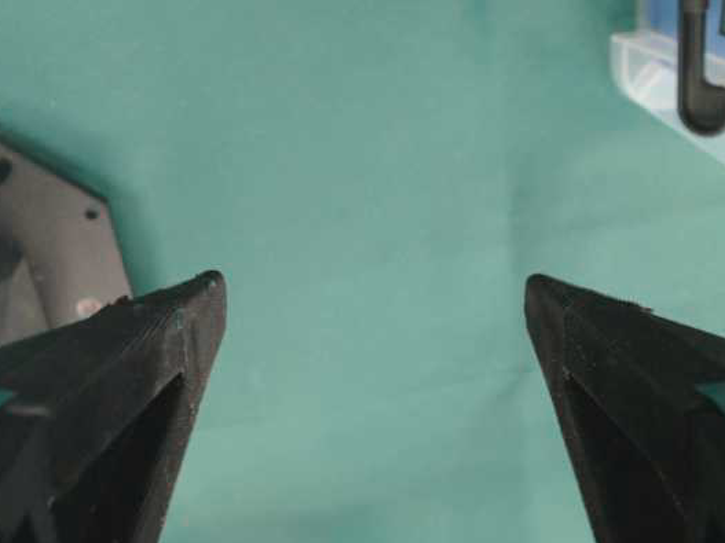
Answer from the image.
<question>Please tell me whether the surface at (x=21, y=322) or the surface at (x=684, y=359) is farther from the camera.</question>
<answer>the surface at (x=21, y=322)</answer>
<question>Find the distance between the surface at (x=304, y=241) and the camera. No need to be exact.</question>
<answer>42 centimeters</answer>
<question>Which of the surface at (x=245, y=96) and the surface at (x=396, y=513) is at the front, depth-wise?</question>
<answer>the surface at (x=245, y=96)</answer>
<question>what depth is the surface at (x=246, y=331) at
No need to be exact.</question>
<answer>43 centimeters</answer>
<question>What's the distance from my viewpoint to the surface at (x=607, y=342)? No need to be exact.</question>
<answer>12 centimeters</answer>
